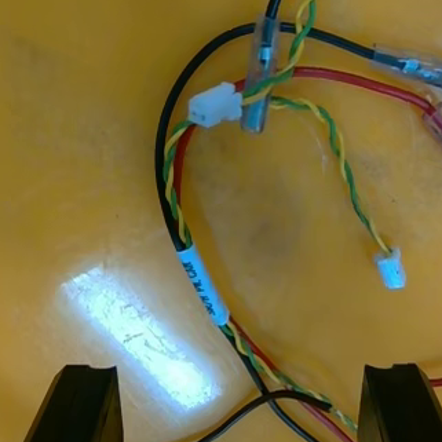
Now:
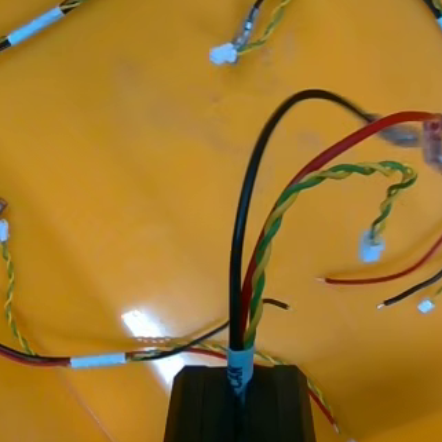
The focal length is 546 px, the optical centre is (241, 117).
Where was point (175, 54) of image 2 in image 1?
[124, 28]
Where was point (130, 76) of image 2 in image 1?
[41, 72]
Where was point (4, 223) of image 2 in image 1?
out of view
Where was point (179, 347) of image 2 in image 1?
out of view
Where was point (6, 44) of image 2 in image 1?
out of view
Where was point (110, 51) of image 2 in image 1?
out of view
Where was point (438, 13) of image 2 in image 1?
out of view
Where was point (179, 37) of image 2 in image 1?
out of view
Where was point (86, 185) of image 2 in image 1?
out of view
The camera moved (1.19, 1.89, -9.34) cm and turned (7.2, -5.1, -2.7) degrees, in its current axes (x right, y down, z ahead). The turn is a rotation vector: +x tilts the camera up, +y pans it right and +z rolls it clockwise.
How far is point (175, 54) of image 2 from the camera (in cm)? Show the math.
Match in image 1: (124, 28)
Lens distortion: small
Without the rotation = (124, 28) rotated by (-7.2, 5.1, 2.7) degrees = (178, 94)
Shift in y = 94 − 54 = 40 px
Pixels from centre = 94 − 117 = -23 px
Depth = (focal length × move down − pixels from centre × move ahead) ÷ shift = (546 × 1.89 − (-23) × (-9.34)) ÷ 40 = (1031.94 − 214.82) ÷ 40 = 817.12 ÷ 40 = 20.4 cm
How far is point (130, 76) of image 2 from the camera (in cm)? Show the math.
Match in image 1: (41, 72)
Lens distortion: small
Without the rotation = (41, 72) rotated by (-7.2, 5.1, 2.7) degrees = (96, 133)
Shift in y = 133 − 76 = 57 px
Pixels from centre = 133 − 117 = 16 px
Depth = (focal length × move down − pixels from centre × move ahead) ÷ shift = (546 × 1.89 − 16 × (-9.34)) ÷ 57 = (1031.94 − (-149.44)) ÷ 57 = 1181.38 ÷ 57 = 20.7 cm
